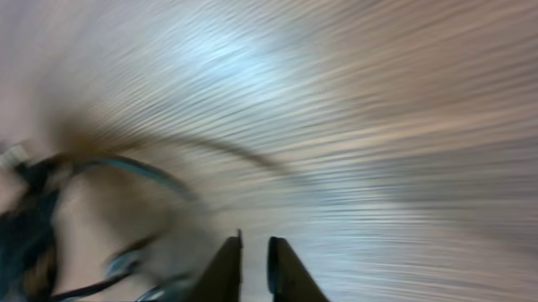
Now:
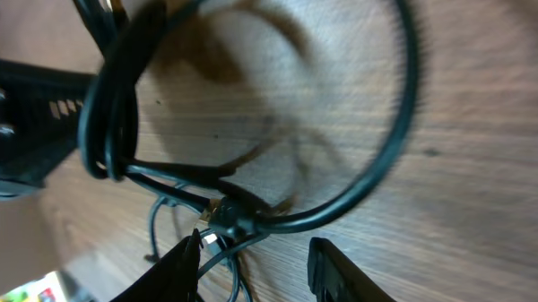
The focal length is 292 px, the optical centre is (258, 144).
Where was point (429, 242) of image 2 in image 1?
[255, 264]
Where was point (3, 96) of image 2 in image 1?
out of view
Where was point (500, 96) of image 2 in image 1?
[236, 169]
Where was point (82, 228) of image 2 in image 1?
out of view
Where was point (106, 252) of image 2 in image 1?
out of view
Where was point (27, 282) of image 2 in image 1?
out of view
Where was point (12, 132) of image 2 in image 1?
out of view
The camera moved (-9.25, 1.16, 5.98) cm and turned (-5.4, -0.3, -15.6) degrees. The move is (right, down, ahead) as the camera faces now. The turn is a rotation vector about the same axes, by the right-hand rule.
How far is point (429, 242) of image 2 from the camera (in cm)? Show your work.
Same point in image 1: (255, 264)
Lens distortion: small
With the camera's turn undone = (255, 264) rotated by (5.4, 0.3, 15.6) degrees = (229, 228)
Disparity in x = 229 - 429 = -200 px
Pixels from centre = 229 - 258 = -29 px
Depth = (focal length * move right - pixels from centre * move ahead) / disparity = (292 * (-9.25) - (-29) * 5.98) / (-200) = (-2701 - (-173.42)) / (-200) = -2527.58 / (-200) = 12.6 cm
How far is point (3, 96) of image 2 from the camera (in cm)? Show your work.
Same point in image 1: out of view, so can't triangulate
Depth by eye ~ 15.2 cm
